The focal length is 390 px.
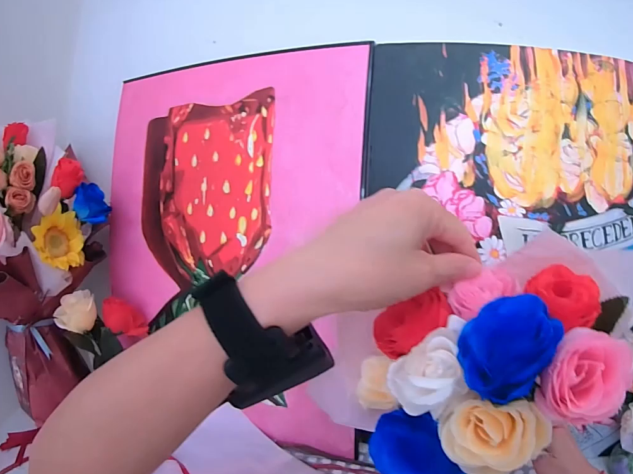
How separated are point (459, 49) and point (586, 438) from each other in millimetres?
553

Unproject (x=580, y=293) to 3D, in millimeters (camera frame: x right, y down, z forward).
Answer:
(147, 34, 181)

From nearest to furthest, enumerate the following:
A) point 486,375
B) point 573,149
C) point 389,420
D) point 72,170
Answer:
point 486,375, point 389,420, point 573,149, point 72,170

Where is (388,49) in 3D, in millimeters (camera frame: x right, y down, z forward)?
(84, -233, 437)

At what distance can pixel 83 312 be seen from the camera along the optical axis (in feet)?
1.54

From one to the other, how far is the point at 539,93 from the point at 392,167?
201 mm

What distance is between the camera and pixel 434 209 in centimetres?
20.4

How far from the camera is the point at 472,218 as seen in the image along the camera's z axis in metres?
0.42

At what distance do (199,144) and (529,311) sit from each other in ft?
1.57

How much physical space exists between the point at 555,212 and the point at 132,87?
25.95 inches

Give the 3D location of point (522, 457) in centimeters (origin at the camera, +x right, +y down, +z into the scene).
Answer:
(10.1, 11.7, 15.6)

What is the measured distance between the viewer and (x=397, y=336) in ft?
0.73

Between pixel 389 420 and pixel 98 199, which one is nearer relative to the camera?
pixel 389 420

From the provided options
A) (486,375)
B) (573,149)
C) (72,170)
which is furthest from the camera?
(72,170)

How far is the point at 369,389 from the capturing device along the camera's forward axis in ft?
0.80

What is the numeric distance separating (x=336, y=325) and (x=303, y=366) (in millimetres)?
45

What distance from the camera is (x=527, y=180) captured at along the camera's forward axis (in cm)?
39.4

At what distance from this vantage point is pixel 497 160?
40.4cm

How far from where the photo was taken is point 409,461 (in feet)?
0.65

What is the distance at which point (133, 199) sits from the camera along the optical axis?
57.6 cm

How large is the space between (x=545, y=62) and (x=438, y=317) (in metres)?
0.36

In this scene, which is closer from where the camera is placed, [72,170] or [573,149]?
[573,149]
